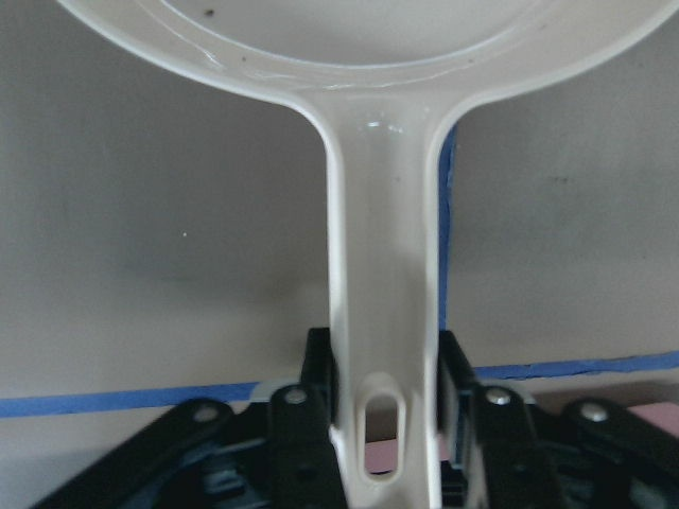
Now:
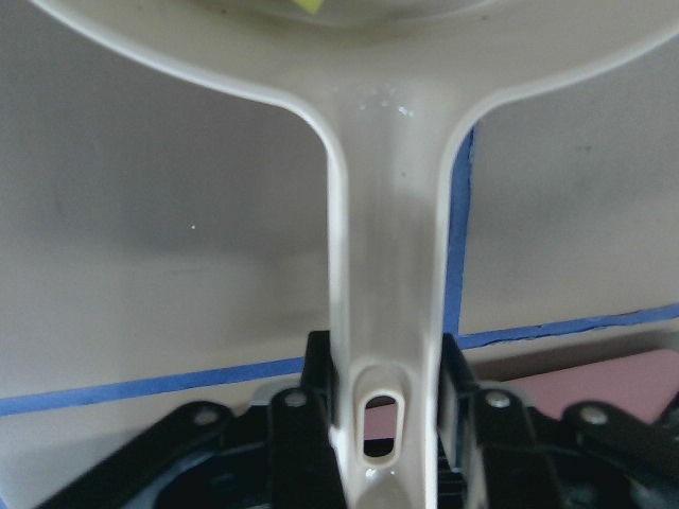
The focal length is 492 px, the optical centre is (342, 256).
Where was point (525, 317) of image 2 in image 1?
[513, 354]
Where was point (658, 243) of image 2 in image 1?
[647, 282]
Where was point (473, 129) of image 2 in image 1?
[450, 157]
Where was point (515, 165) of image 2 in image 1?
[492, 194]
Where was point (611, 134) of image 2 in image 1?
[586, 168]
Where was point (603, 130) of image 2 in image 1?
[577, 165]
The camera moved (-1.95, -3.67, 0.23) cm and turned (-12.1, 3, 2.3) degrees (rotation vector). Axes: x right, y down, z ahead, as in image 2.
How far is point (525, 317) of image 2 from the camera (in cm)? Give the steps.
Match in image 1: (513, 354)
Lens distortion: small
With the camera's turn undone = (513, 354) rotated by (12.1, -3, -2.3) degrees = (483, 242)
Disparity in y = 242 − 317 = -75 px
Pixels from centre = 242 − 256 = -14 px
Depth = (focal length × move down − pixels from centre × move ahead) ÷ disparity = (492 × (-3.67) − (-14) × 0.23) ÷ (-75) = (-1805.64 − (-3.22)) ÷ (-75) = -1802.42 ÷ (-75) = 24.0 cm
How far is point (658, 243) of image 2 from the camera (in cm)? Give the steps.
Match in image 1: (647, 282)
Lens distortion: small
With the camera's turn undone = (647, 282) rotated by (12.1, -3, -2.3) degrees = (615, 167)
Disparity in y = 167 − 243 = -76 px
Pixels from centre = 167 − 256 = -89 px
Depth = (focal length × move down − pixels from centre × move ahead) ÷ disparity = (492 × (-3.67) − (-89) × 0.23) ÷ (-76) = (-1805.64 − (-20.47)) ÷ (-76) = -1785.17 ÷ (-76) = 23.5 cm
